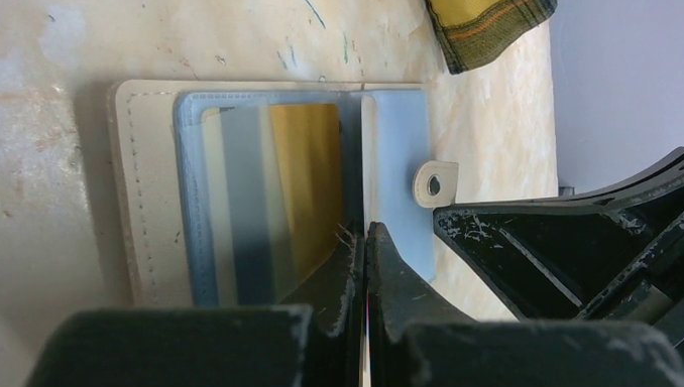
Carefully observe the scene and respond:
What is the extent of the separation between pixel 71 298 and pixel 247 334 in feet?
0.27

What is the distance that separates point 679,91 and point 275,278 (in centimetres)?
52.6

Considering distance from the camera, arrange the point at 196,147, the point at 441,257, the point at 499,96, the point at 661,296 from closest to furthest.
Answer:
the point at 196,147, the point at 661,296, the point at 441,257, the point at 499,96

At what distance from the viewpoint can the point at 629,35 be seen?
45.0 cm

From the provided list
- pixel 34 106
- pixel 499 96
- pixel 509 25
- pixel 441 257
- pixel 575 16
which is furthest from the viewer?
pixel 575 16

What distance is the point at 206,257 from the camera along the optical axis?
0.11m

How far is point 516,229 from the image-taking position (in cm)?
19.5

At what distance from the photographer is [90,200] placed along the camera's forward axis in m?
0.10

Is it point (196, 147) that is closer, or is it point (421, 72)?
point (196, 147)

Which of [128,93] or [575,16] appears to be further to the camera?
[575,16]

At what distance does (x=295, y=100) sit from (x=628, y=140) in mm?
526

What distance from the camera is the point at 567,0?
0.46 meters

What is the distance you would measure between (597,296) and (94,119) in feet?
0.60

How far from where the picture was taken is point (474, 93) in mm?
276

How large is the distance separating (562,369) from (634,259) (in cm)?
16.7

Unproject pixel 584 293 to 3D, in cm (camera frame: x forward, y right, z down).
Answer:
(18.1, 10.4, 4.3)

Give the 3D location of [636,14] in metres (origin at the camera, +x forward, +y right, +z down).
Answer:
(0.436, 0.314, -0.191)

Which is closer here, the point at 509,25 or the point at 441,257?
the point at 509,25

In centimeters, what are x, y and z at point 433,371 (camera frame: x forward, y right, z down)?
(3.1, 0.6, 1.2)

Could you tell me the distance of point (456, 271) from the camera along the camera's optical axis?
0.885 ft

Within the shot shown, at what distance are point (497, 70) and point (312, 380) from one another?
0.32 metres

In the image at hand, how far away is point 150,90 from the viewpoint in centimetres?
10.1

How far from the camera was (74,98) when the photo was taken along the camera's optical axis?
93mm
